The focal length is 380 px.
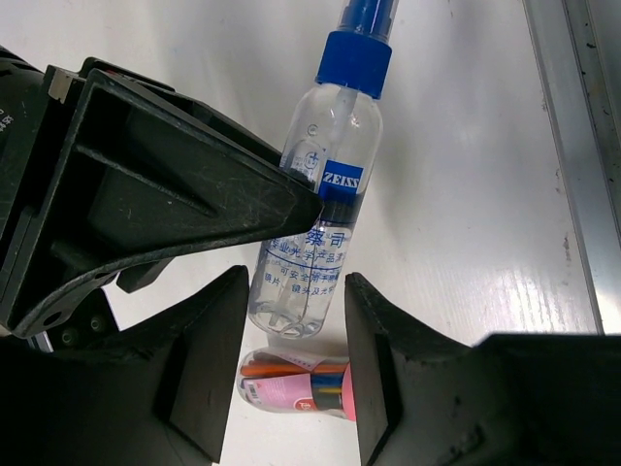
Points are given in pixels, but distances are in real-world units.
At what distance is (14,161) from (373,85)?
11.9cm

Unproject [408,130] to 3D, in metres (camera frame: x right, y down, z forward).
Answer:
(0.061, -0.065, 0.234)

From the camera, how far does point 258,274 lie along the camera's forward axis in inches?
5.49

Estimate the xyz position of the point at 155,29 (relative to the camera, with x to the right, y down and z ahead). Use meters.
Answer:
(-0.140, -0.187, 0.342)

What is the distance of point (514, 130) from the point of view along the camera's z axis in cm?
20.4

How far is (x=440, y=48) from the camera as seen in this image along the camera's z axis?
21.7 cm

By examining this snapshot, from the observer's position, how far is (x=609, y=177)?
185 millimetres

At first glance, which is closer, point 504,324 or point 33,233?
point 33,233

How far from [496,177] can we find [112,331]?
23.2 cm

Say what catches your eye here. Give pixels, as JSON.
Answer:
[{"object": "clear blue-capped spray bottle", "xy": [318, 254]}]

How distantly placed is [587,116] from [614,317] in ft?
0.337

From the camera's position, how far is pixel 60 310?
0.140 m

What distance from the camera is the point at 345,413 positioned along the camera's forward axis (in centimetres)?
24.9

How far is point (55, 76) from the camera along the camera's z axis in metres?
0.116

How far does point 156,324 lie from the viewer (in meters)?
0.089

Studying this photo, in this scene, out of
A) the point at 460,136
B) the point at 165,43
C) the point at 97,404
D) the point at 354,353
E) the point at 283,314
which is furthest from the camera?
the point at 165,43

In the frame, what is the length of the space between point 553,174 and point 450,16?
104mm

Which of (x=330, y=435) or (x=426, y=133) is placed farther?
(x=330, y=435)
